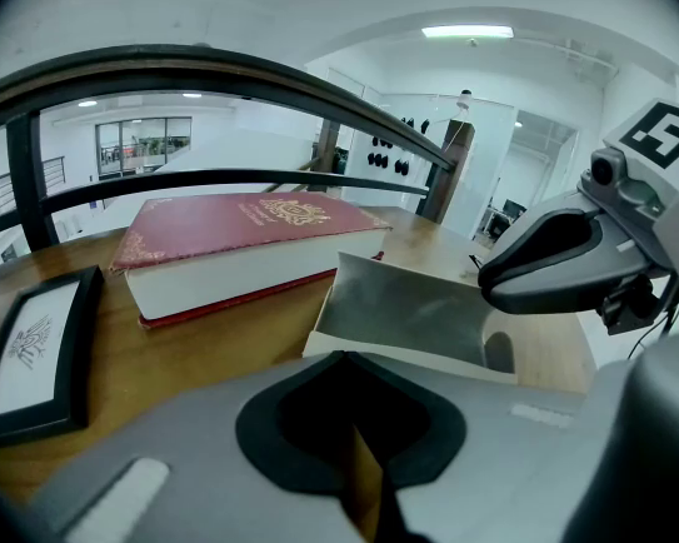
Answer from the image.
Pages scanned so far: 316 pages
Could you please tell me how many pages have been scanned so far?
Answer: 316 pages
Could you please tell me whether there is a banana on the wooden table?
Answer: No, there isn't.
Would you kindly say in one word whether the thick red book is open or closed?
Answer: Closed
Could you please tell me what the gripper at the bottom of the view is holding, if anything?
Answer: Nothing
I'd like the distance from the camera to pixel <459, 253>. Reply in plain English.
Answer: It's 36.4 cm away.
